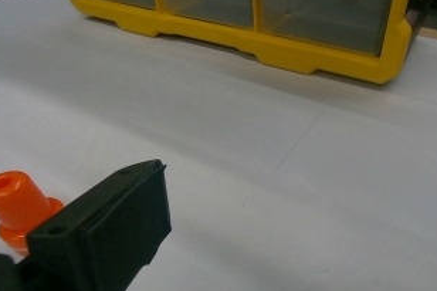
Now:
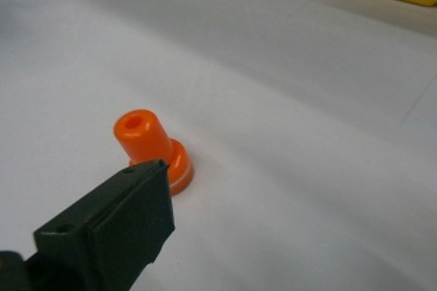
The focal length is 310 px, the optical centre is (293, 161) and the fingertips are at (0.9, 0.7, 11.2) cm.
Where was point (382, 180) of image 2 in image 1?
[255, 223]
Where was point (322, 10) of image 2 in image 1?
[219, 78]
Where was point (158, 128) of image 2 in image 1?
[29, 187]
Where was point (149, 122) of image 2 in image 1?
[19, 182]
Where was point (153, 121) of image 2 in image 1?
[25, 181]
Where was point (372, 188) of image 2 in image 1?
[246, 230]
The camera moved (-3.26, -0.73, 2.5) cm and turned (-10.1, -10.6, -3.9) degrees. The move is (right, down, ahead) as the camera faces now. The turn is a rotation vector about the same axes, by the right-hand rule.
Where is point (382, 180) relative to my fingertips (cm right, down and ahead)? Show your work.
Match in image 1: (255, 223)
Lens distortion: small
Without the rotation = (255, 223) rotated by (10.1, 10.6, 3.9) degrees = (311, 167)
Disparity in x = 311 - 382 = -71 px
Pixels from centre = 311 - 293 = 18 px
Depth = (focal length * move right - pixels from centre * move ahead) / disparity = (310 * (-3.26) - 18 * 2.5) / (-71) = (-1010.6 - 45) / (-71) = -1055.6 / (-71) = 14.9 cm
Right of the camera = (x - centre x) * depth / focal length = (382 - 293) * 14.9 / 310 = 4.3 cm
Down from the camera = (y - centre y) * depth / focal length = (180 - 161) * 14.9 / 310 = 0.9 cm
From the fingertips = (right, down, depth) - fingertips = (4.3, 0.9, 14.9) - (0.9, 0.7, 11.2) = (3.4, 0.2, 3.7) cm
Between the fingers? no
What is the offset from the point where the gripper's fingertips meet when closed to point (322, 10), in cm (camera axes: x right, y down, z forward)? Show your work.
Match in image 1: (219, 78)
Lens distortion: small
Without the rotation = (219, 78) rotated by (10.1, 10.6, 3.9) degrees = (283, 16)
Disparity in x = 283 - 322 = -39 px
Pixels from centre = 283 - 293 = -10 px
Depth = (focal length * move right - pixels from centre * move ahead) / disparity = (310 * (-3.26) - (-10) * 2.5) / (-39) = (-1010.6 - (-25)) / (-39) = -985.6 / (-39) = 25.3 cm
Right of the camera = (x - centre x) * depth / focal length = (322 - 293) * 25.3 / 310 = 2.4 cm
Down from the camera = (y - centre y) * depth / focal length = (10 - 161) * 25.3 / 310 = -12.3 cm
From the fingertips = (right, down, depth) - fingertips = (2.4, -12.3, 25.3) - (0.9, 0.7, 11.2) = (1.5, -13.0, 14.1) cm
Between the fingers? no
